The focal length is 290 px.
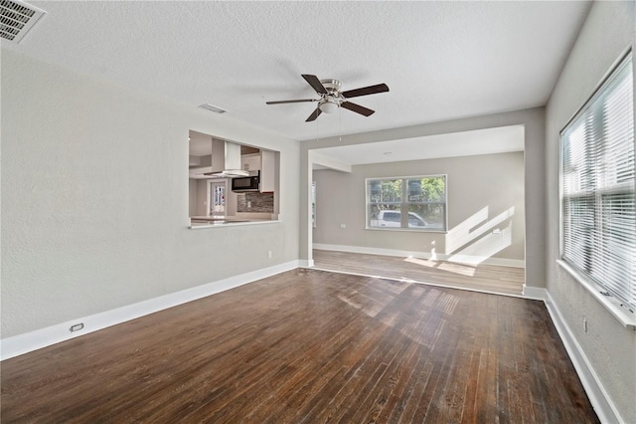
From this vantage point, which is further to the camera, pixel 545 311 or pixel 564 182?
pixel 545 311

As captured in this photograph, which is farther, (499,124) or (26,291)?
(499,124)

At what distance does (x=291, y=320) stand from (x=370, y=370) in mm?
1221

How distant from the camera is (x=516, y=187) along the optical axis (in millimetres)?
6152

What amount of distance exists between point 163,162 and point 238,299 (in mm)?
2068

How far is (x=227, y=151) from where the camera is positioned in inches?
230

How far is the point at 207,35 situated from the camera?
7.65 ft

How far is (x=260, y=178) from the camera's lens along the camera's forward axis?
5.94 meters

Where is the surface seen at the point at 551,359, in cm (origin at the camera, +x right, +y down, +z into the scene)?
(195, 124, 241)

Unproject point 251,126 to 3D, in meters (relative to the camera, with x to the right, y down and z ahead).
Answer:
(-1.13, -1.46, 4.92)

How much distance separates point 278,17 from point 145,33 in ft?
3.69

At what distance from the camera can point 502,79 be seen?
312 cm

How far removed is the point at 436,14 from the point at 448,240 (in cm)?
582

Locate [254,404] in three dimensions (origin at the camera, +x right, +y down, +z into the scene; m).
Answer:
(-0.41, 1.25, 1.87)

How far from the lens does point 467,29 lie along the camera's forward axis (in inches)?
88.8

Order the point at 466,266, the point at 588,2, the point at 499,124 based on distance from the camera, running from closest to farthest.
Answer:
1. the point at 588,2
2. the point at 499,124
3. the point at 466,266

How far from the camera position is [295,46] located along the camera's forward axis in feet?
8.14

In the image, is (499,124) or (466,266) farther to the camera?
(466,266)

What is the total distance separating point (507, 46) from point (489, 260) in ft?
17.2

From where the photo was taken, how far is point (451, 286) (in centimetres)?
465

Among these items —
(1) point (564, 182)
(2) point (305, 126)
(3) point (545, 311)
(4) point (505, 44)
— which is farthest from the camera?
(2) point (305, 126)

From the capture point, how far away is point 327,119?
14.9ft

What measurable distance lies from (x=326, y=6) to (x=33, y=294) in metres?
3.51
